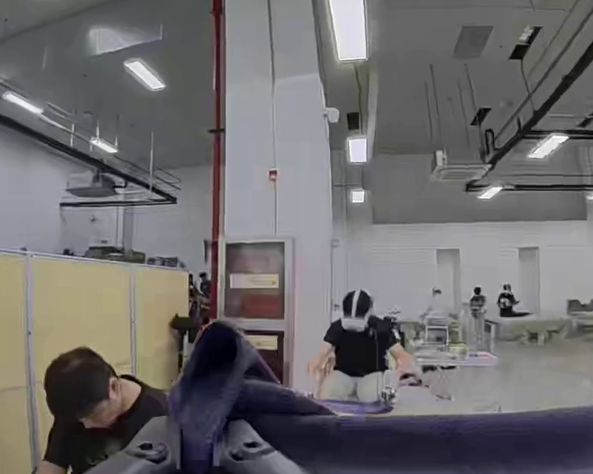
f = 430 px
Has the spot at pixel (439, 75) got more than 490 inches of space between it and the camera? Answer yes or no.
no
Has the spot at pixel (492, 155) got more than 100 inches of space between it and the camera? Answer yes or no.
yes
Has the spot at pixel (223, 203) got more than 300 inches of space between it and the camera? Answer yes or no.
no
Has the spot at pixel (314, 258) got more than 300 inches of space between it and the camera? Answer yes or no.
no
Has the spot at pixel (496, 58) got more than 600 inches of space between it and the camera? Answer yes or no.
no
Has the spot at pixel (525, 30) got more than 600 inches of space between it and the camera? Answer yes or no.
no
